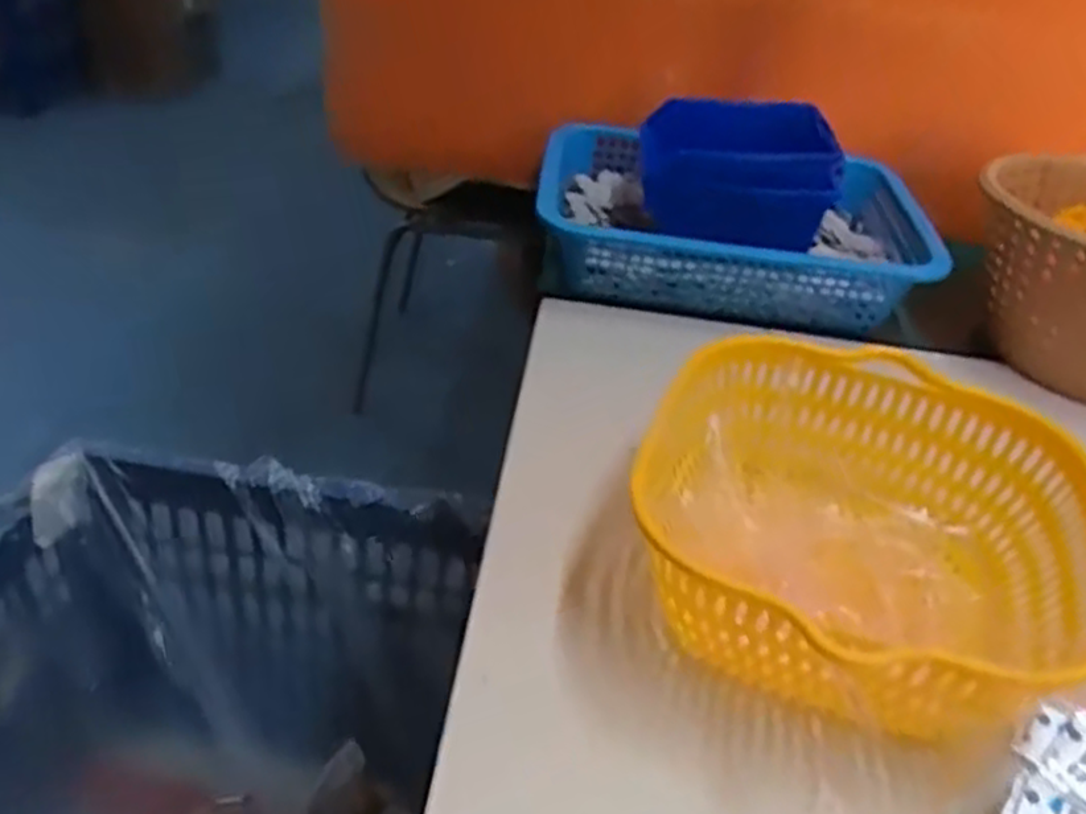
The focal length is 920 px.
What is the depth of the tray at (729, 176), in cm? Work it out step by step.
Opposite edges: (640, 175), (843, 175)
Real span: about 14.8 cm
Span in pixels = 843 - 640 = 203 px
Distance from the camera = focal length * real span / span in pixels = 920 * 14.8 / 203 = 67.1 cm
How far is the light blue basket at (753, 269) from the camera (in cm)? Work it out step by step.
Opposite edges: (535, 204), (952, 259)
Real span: about 32.4 cm
Span in pixels = sqrt((952 - 535)^2 + (259 - 204)^2) = 421 px
Distance from the camera = focal length * real span / span in pixels = 920 * 32.4 / 421 = 70.8 cm
